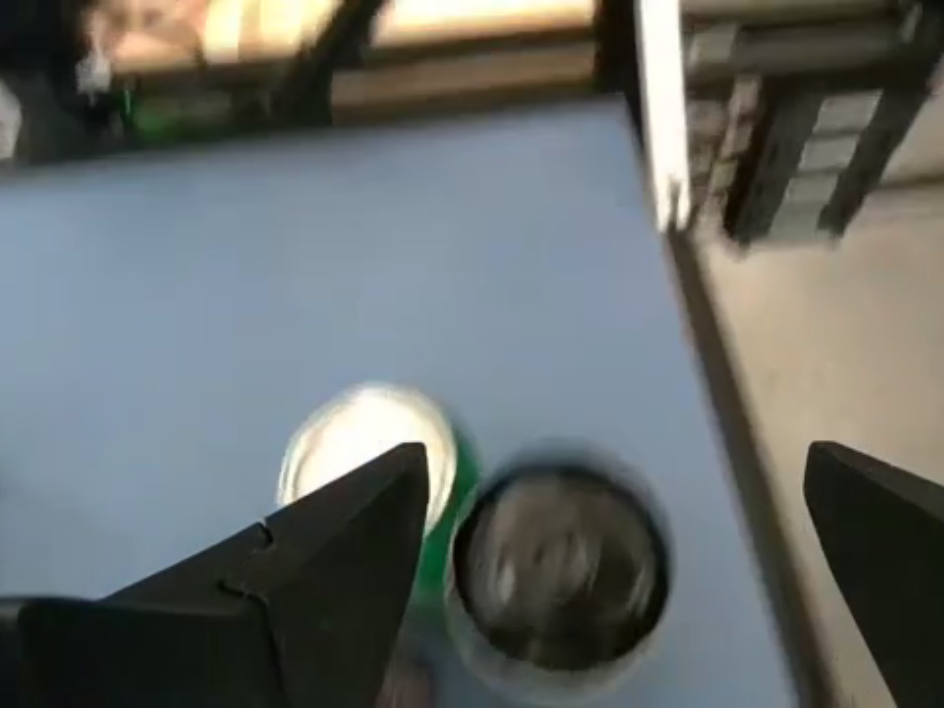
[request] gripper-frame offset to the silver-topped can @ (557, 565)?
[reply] Left: 1.0 centimetres, then down: 4.4 centimetres, then forward: 3.1 centimetres.
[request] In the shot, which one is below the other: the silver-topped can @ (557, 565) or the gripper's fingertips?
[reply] The silver-topped can @ (557, 565).
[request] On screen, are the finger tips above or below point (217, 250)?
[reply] Below.
